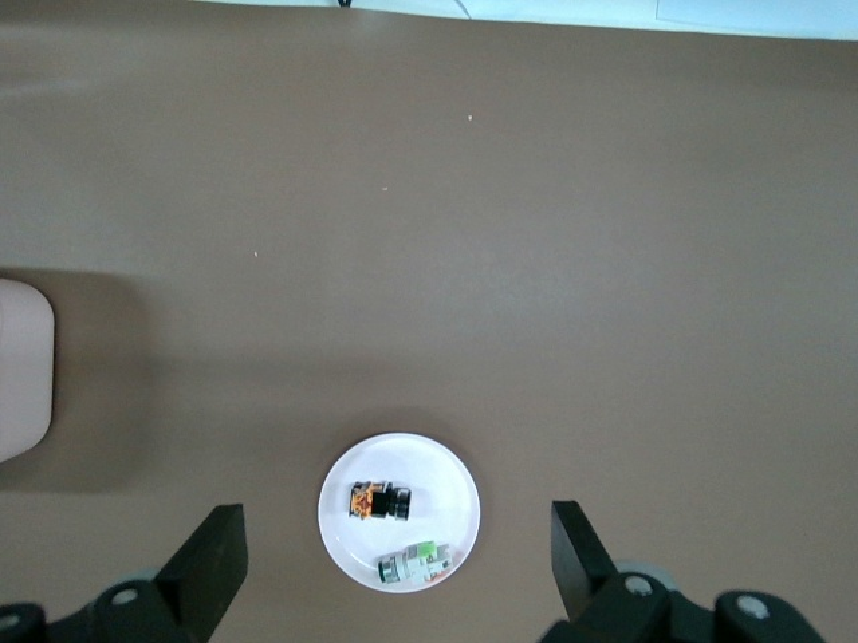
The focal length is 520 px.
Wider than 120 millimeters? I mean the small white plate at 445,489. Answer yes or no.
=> yes
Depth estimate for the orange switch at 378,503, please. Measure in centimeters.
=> 57.5 centimeters
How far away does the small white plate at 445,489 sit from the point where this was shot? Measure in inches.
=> 23.6 inches
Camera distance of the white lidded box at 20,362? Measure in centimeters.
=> 52.5 centimeters
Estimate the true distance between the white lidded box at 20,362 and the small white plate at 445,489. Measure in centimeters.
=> 46.8 centimeters
